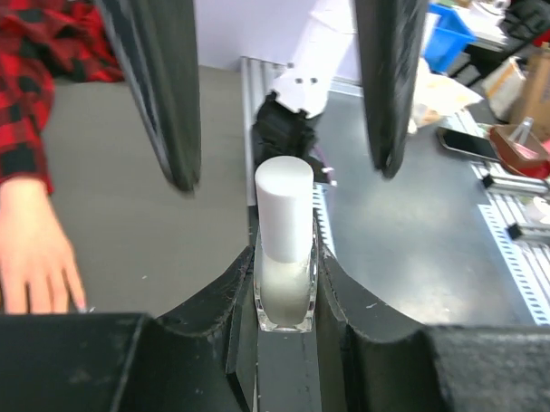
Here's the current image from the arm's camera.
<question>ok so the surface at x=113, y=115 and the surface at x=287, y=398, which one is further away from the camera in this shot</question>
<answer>the surface at x=113, y=115</answer>
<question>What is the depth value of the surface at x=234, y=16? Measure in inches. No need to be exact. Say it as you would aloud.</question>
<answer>twenty-seven inches</answer>
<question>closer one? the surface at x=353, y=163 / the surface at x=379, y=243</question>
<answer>the surface at x=379, y=243</answer>
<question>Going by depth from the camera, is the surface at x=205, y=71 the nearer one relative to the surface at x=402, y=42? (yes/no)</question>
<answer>no</answer>
